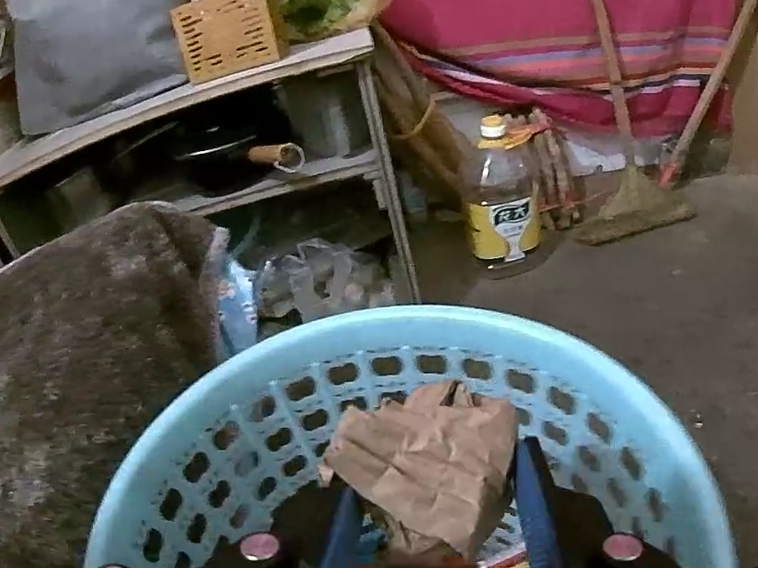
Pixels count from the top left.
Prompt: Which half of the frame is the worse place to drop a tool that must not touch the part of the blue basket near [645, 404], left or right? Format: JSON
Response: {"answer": "right"}

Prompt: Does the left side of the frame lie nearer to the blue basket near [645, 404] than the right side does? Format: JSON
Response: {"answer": "no"}

